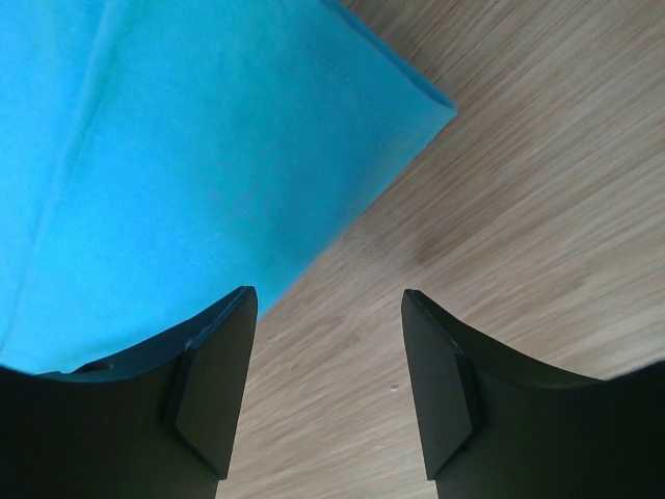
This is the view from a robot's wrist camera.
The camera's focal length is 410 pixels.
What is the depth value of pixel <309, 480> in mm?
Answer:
264
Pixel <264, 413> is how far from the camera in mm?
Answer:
238
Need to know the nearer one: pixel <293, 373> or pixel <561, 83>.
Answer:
pixel <561, 83>
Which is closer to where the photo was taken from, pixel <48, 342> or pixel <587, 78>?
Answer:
pixel <587, 78>
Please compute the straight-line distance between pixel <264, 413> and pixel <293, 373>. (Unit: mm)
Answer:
45
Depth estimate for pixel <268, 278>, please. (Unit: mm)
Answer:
182
